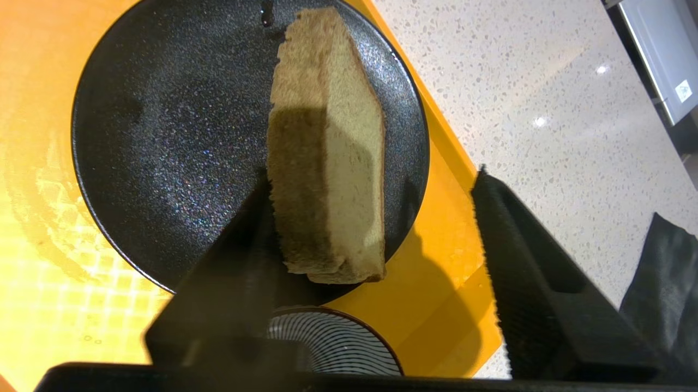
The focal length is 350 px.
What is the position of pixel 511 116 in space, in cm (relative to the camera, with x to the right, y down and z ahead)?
(13.0, -6.5, 28.1)

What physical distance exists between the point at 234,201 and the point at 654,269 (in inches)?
14.88

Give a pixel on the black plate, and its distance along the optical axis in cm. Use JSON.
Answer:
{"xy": [163, 135], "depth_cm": 19.0}

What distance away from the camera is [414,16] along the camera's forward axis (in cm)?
25.7

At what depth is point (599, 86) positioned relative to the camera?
0.312 meters

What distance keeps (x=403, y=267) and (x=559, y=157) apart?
0.554 feet

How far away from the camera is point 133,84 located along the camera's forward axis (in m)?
0.185

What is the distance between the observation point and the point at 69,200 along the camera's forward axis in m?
0.183

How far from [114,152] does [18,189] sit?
51 mm

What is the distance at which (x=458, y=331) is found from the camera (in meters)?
0.240

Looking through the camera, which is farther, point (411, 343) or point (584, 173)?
point (584, 173)

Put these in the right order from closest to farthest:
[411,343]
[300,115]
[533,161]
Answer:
[300,115]
[411,343]
[533,161]

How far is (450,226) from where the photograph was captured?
10.33 inches

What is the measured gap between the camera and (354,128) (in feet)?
0.381

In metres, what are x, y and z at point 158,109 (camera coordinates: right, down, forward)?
(-0.104, -0.048, 0.190)

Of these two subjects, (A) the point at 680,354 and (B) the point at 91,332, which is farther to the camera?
(A) the point at 680,354

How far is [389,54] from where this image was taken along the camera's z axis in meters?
0.227

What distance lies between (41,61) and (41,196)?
0.072m
